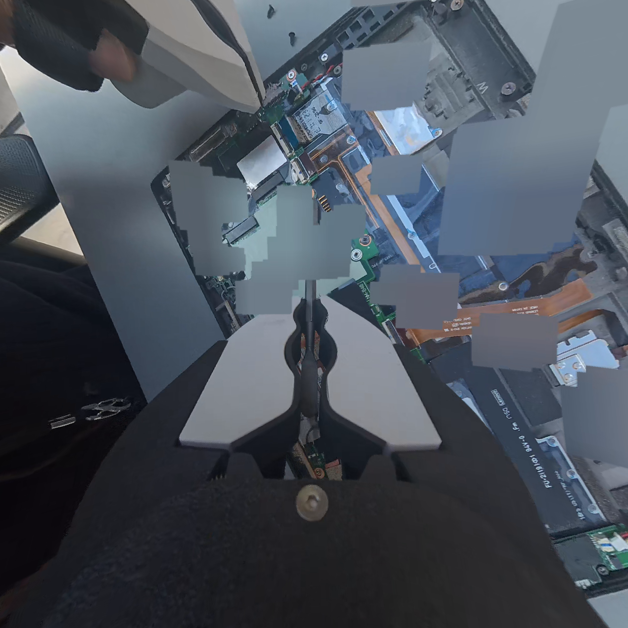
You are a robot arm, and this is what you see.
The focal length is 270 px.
**i need the depth for point <613, 180>
(in cm)**
Approx. 13 centimeters

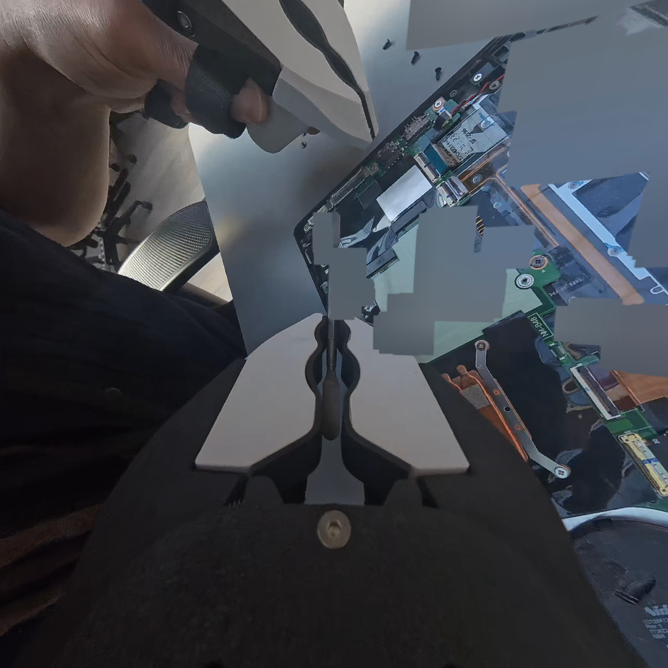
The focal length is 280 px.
**i need the depth for point <566, 358>
(in cm)**
Approx. 12 centimeters

